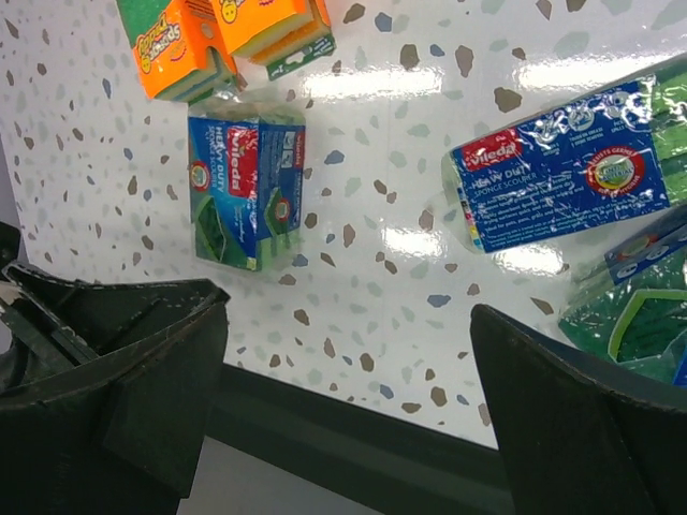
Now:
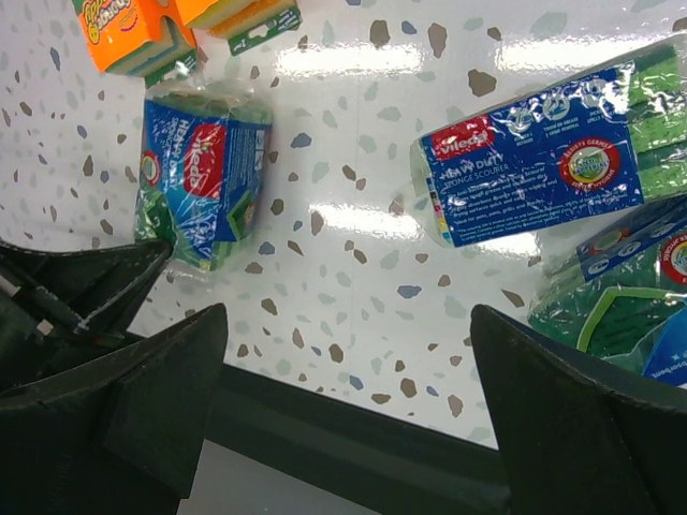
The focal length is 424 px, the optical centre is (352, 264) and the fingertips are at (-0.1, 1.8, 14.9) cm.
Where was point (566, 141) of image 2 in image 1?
[592, 150]
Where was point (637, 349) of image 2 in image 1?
[668, 350]
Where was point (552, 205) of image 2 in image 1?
[579, 211]
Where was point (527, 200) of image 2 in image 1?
[555, 206]
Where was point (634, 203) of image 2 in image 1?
[660, 207]
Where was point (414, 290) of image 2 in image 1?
[444, 299]
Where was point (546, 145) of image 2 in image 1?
[572, 154]
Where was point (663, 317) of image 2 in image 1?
out of view
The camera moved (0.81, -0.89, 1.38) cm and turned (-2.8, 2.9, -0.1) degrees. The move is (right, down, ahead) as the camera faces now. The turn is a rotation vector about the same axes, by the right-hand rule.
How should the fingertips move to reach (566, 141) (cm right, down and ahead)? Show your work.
In image 1: (592, 150)
Lens distortion: small
Corrected for the turn = (592, 150) rotated by (2.8, -2.9, 0.1) degrees = (568, 131)
Shift in y = 131 − 141 = -10 px
Pixels from centre = 131 − 264 = -133 px
Depth = (focal length × move down − pixels from centre × move ahead) ÷ shift = (424 × (-0.89) − (-133) × 1.38) ÷ (-10) = (-377.36 − (-183.54)) ÷ (-10) = -193.82 ÷ (-10) = 19.4 cm
Right of the camera ≈ 10.0 cm
Down from the camera ≈ -5.6 cm
Offset = (right, down, depth) − fingertips = (10.0, -5.6, 19.4) − (-0.1, 1.8, 14.9) = (10.1, -7.4, 4.5) cm
Between the fingers? no
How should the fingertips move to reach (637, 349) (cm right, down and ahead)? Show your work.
In image 1: (668, 350)
Lens distortion: small
Corrected for the turn = (668, 350) rotated by (2.8, -2.9, 0.1) degrees = (633, 327)
Shift in y = 327 − 349 = -22 px
Pixels from centre = 327 − 264 = 63 px
Depth = (focal length × move down − pixels from centre × move ahead) ÷ shift = (424 × (-0.89) − 63 × 1.38) ÷ (-22) = (-377.36 − 86.94) ÷ (-22) = -464.3 ÷ (-22) = 21.1 cm
Right of the camera ≈ 14.4 cm
Down from the camera ≈ 4.3 cm
Offset = (right, down, depth) − fingertips = (14.4, 4.3, 21.1) − (-0.1, 1.8, 14.9) = (14.5, 2.5, 6.2) cm
Between the fingers? no
